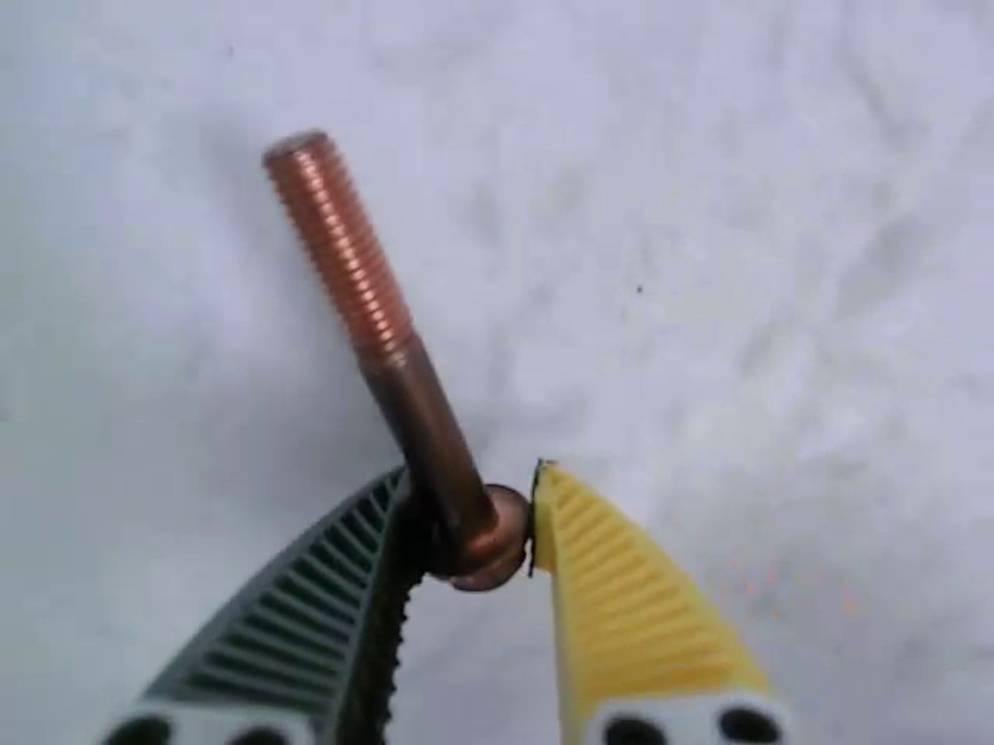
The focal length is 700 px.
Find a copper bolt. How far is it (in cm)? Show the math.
Location: (485, 519)
Edge pixels: (308, 132), (502, 581)
Apparent size = sqrt((502 - 308)**2 + (581 - 132)**2) = 489 px
Real size ~ 7.6 cm
Depth = focal length * real size / apparent size = 700 * 7.6 / 489 = 10.9 cm
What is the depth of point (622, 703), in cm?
7.8
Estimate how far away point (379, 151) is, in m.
0.121
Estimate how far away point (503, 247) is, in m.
0.129
